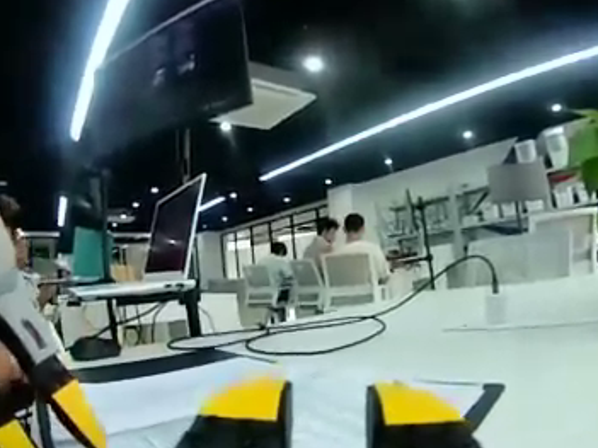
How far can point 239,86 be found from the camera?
2.511 ft

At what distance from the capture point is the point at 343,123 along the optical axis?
485.1cm

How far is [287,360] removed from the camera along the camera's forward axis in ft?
1.57

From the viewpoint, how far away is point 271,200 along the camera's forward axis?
6344mm

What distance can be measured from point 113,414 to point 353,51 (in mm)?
3690

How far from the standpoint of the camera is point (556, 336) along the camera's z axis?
1.133 ft

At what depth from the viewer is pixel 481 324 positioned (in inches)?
20.46

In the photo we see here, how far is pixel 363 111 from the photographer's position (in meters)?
4.54

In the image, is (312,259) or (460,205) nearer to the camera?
(312,259)

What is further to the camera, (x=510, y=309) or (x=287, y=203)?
(x=287, y=203)

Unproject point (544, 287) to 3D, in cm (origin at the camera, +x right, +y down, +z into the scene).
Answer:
(61.9, 16.7, 74.7)

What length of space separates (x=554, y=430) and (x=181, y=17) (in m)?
1.10

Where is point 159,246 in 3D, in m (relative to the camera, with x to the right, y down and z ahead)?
(-0.389, 0.062, 0.942)

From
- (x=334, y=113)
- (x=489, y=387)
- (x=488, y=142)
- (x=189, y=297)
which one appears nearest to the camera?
(x=489, y=387)

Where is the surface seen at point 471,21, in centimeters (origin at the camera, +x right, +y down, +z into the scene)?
(157.8, -191.5, 268.4)

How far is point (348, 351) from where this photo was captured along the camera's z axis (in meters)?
0.49

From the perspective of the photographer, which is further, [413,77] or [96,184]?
[413,77]

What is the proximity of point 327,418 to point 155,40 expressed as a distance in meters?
1.03

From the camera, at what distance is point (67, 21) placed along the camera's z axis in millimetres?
2118

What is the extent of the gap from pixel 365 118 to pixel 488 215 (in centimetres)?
245.9

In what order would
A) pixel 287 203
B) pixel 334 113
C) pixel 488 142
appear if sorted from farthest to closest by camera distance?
pixel 287 203
pixel 488 142
pixel 334 113

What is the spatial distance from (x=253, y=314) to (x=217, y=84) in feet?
13.73

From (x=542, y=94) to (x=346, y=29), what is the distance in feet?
9.82
